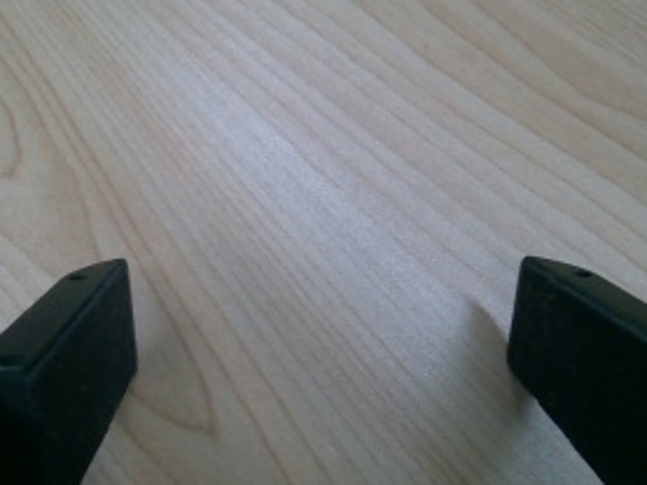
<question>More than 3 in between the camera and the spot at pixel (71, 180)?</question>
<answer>yep</answer>
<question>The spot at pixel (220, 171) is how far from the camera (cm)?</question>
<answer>about 12.1 cm</answer>
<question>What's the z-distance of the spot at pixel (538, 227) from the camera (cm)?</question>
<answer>about 12.5 cm</answer>
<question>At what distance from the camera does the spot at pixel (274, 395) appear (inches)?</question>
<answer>about 4.0 in</answer>
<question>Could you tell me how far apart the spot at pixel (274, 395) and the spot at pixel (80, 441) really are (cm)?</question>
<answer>about 4.4 cm</answer>
